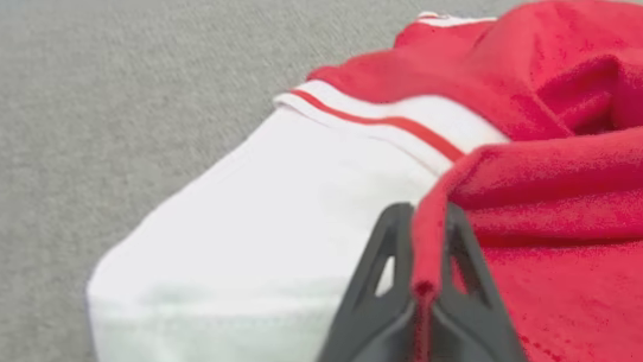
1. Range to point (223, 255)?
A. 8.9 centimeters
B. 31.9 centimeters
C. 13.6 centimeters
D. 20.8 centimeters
C
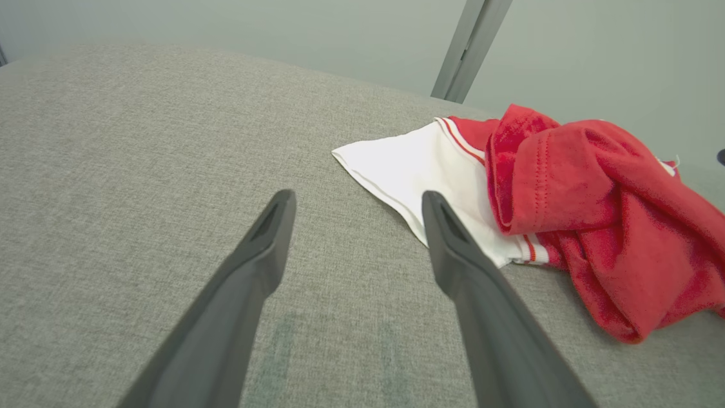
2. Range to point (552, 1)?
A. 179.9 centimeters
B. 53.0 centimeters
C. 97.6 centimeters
B
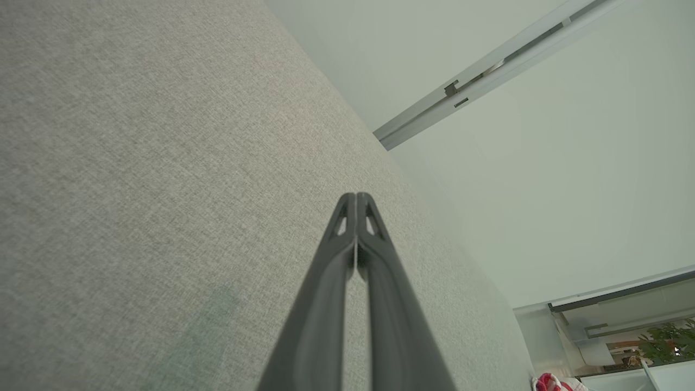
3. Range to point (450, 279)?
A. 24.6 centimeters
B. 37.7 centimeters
B
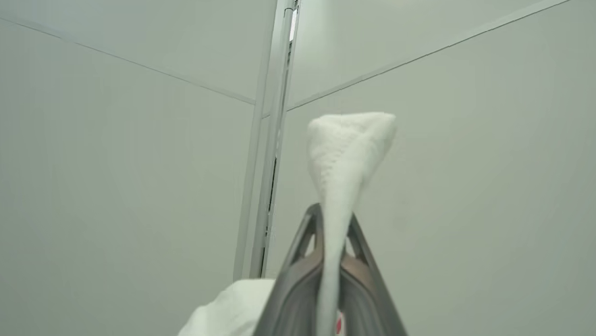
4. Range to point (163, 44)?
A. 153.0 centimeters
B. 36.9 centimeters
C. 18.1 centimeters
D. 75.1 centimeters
D
